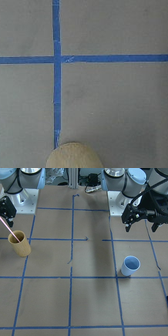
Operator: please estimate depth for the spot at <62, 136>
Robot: 52.0 cm, roughly.
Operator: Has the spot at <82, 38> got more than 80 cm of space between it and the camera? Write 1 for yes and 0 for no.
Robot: 0
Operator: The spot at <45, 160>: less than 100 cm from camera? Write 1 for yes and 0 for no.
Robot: 1
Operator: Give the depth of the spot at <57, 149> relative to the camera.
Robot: The camera is 51.0 cm from the spot at <57, 149>.
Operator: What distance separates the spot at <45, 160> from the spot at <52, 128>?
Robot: Roughly 4.8 cm in a straight line.
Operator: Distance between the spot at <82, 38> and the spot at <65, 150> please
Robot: Approximately 15.6 cm.
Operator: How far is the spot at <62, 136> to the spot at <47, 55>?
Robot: Best guess: 11.8 cm.
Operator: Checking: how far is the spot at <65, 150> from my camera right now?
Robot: 49.5 cm or so.
